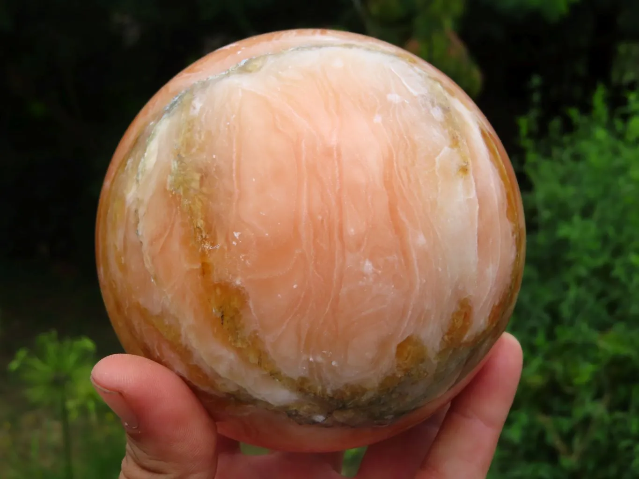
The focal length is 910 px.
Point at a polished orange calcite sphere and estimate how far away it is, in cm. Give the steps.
Location: (311, 237)
Edges: (119, 145), (502, 330)
Apparent span = √((502 - 119)² + (330 - 145)²) = 425 px
True span ≈ 10.4 cm
Depth = focal length · true span / apparent span = 910 · 10.4 / 425 = 22.3 cm
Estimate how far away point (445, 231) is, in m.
0.220
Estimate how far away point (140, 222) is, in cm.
22.5
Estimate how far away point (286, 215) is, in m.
0.213
